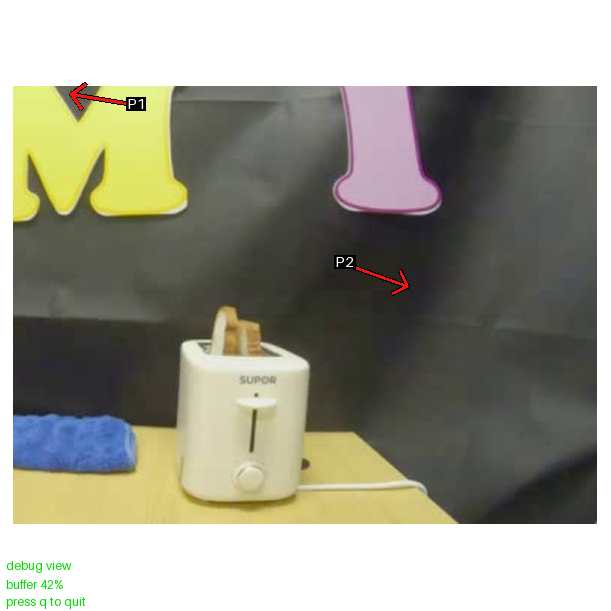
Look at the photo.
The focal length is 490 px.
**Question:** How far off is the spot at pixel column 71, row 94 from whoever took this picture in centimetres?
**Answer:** 63.6 cm

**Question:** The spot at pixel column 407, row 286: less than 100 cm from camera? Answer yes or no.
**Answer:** Yes

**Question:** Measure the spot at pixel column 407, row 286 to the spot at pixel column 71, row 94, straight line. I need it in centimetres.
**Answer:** 61.1 cm

